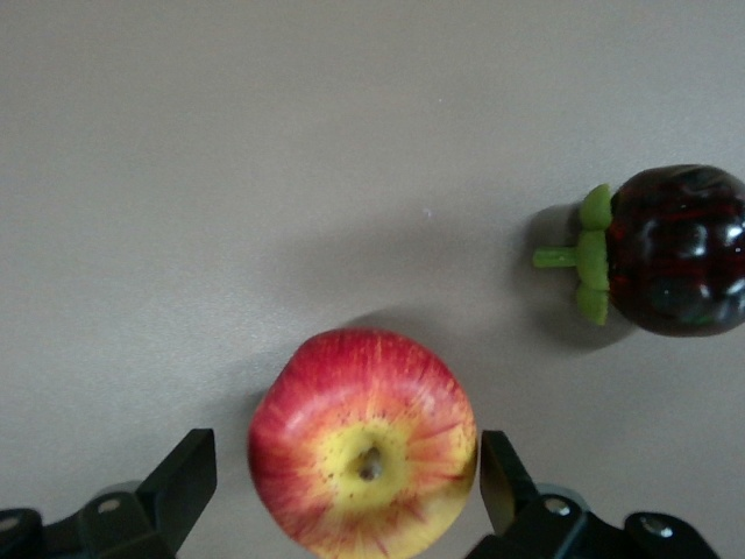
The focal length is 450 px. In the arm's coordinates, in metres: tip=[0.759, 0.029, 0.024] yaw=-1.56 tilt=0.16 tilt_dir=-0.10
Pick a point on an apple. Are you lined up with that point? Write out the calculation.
Apple: pixel (362, 443)
Where the gripper would land: (347, 455)
Gap right in the image: about 0.006 m
Gap up in the image: about 0.014 m
Image right, in the arm's axes = (cos(yaw), sin(yaw)) = (cos(-1.56), sin(-1.56)) = (0.011, -1.000)
Image up, in the arm's axes = (-sin(yaw), cos(yaw)) = (1.000, 0.011)
Move = gap right * image right + gap up * image up = 0.006 * (0.011, -1.000) + 0.014 * (1.000, 0.011) = (0.014, -0.006) m
Goal = tip + move = (0.759, 0.029) + (0.014, -0.006) = (0.773, 0.023) m
Length of the move = sqrt(0.014^2 + (-0.006)^2) = 0.015 m
Lined up (within 0.02 m)? 0.015 < 0.02, so yes
